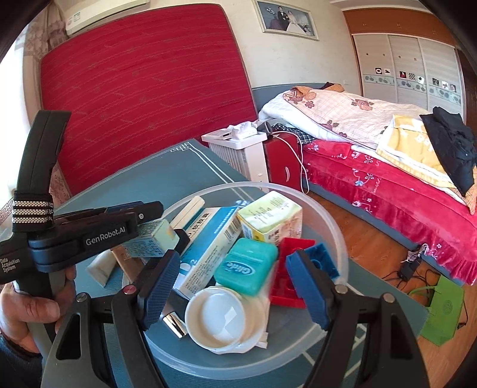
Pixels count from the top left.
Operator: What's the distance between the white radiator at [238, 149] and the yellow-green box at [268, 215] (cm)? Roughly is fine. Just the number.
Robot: 83
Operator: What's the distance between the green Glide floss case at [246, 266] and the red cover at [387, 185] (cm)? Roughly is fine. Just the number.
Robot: 109
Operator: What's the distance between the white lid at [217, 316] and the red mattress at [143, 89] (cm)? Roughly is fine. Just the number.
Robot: 144
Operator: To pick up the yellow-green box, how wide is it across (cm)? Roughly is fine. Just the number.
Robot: 6
